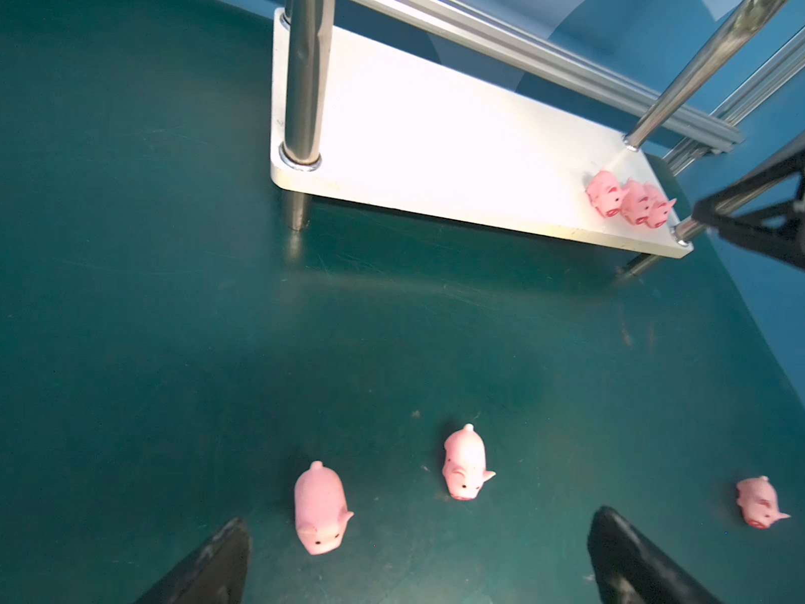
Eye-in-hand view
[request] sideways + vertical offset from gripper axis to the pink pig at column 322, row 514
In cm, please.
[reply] To line the gripper up with the pink pig at column 322, row 514 in its own frame, it should move 5.5 centimetres to the left and 9.4 centimetres down.
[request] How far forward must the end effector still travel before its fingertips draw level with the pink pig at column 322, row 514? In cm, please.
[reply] The along-axis distance from the fingertips to the pink pig at column 322, row 514 works out to 7.3 centimetres.
